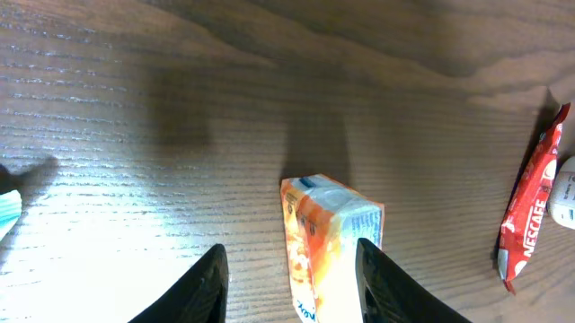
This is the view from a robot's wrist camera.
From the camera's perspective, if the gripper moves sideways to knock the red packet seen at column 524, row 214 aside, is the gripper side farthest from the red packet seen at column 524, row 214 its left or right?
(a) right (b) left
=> b
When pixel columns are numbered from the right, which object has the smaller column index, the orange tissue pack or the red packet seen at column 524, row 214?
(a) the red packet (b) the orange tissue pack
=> a
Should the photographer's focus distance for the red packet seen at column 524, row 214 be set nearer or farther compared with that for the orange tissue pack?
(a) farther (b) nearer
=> a
